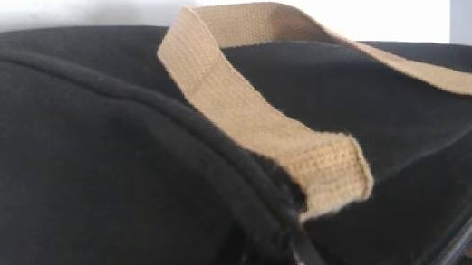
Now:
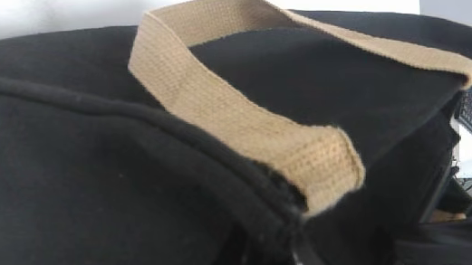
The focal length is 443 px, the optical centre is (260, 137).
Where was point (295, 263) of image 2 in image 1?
on the gripper
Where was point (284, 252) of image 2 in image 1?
on the gripper
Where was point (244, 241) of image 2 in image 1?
on the gripper
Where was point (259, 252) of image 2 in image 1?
on the gripper
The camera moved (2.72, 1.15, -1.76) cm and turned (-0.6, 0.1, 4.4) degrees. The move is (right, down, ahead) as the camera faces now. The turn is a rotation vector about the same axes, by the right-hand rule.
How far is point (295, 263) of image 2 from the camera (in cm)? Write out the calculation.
In image 1: it moves with the camera, so can't triangulate
Depth: about 8.4 cm
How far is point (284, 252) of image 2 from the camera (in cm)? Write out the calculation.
In image 1: it moves with the camera, so can't triangulate
Depth: about 8.7 cm
